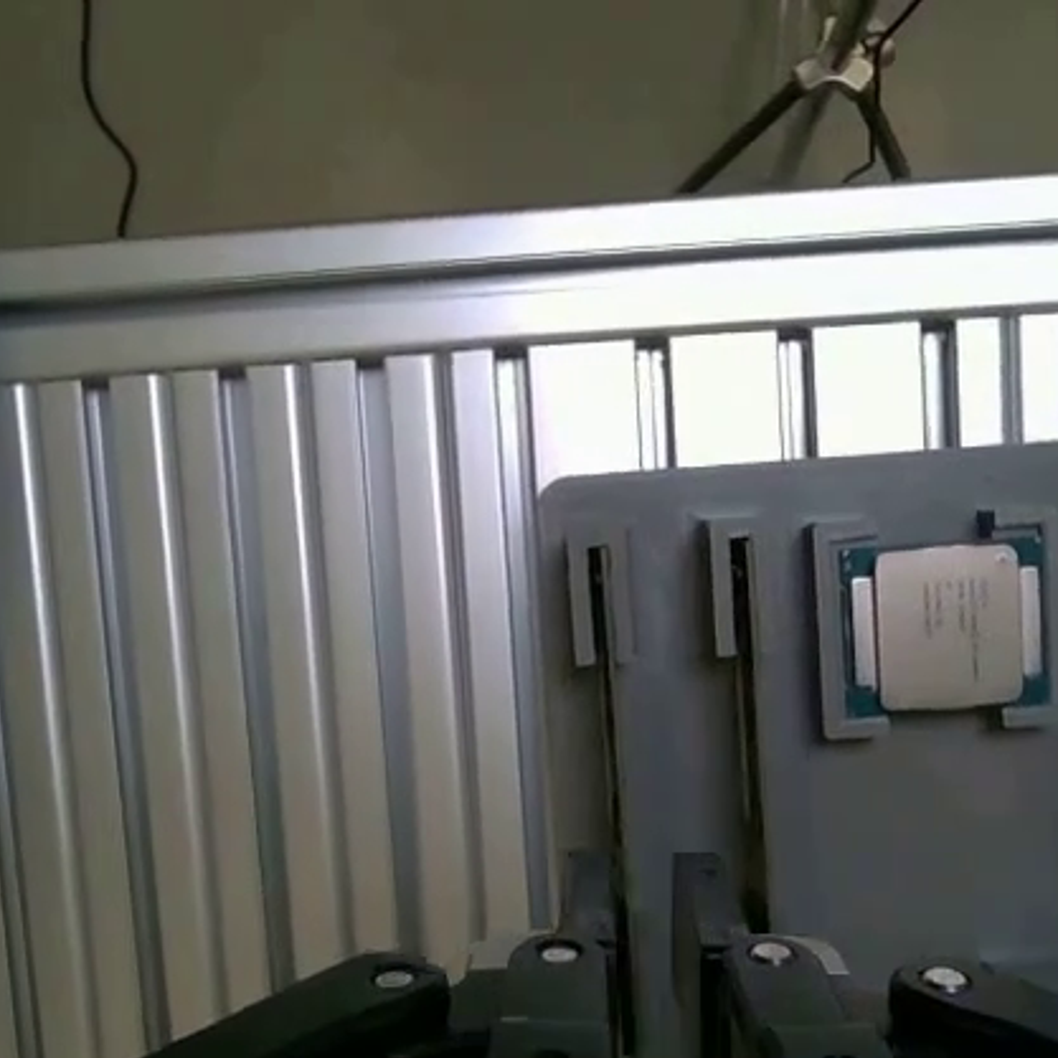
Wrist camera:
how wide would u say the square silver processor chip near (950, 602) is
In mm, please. 38
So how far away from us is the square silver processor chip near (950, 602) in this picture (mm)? 259
